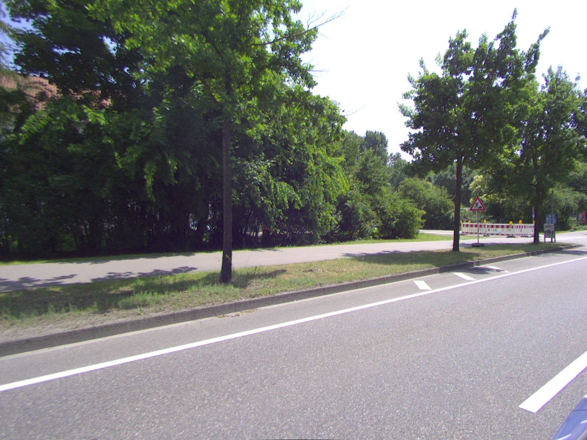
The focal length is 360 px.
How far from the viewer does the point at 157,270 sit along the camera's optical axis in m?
8.43

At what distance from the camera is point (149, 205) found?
1297 centimetres

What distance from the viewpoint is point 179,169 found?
40.5 ft

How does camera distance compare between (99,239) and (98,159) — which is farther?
(99,239)

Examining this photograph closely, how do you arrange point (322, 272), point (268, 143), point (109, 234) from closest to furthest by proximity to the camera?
1. point (322, 272)
2. point (109, 234)
3. point (268, 143)

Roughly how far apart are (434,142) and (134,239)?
12.8 m

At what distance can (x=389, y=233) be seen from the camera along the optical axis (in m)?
25.3

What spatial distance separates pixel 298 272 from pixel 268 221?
9.47 metres

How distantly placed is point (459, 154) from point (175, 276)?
10.4 meters

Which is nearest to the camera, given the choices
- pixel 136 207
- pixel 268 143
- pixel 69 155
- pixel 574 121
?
pixel 69 155

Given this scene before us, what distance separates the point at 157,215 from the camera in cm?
1522

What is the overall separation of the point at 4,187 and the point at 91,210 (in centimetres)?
248

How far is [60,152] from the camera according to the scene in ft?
41.9

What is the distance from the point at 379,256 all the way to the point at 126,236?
9.59 meters

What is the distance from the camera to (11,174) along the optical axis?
1237cm

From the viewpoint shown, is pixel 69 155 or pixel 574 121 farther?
pixel 574 121

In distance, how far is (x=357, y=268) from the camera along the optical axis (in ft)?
30.7

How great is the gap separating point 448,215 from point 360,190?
28.9 meters

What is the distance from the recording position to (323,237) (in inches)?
849

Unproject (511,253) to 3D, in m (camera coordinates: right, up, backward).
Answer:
(8.23, -1.24, -13.56)

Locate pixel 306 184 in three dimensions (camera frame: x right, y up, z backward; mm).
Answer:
(618, 1576, -17036)

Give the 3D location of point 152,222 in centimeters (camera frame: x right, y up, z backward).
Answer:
(-577, -11, -1507)

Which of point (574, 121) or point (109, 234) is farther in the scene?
point (574, 121)
